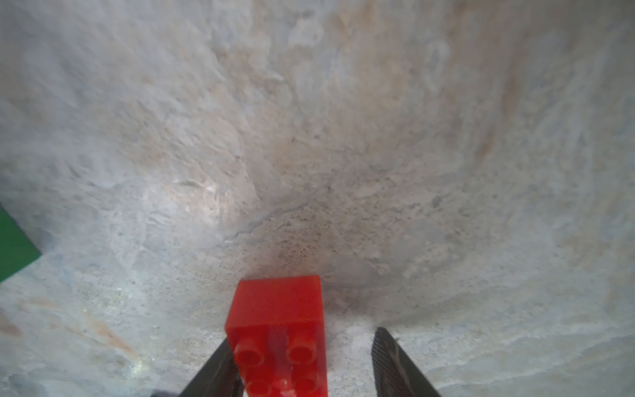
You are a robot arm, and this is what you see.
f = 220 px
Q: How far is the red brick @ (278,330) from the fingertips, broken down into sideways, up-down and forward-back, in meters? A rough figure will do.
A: left: 0.01 m, then up: 0.02 m, then back: 0.01 m
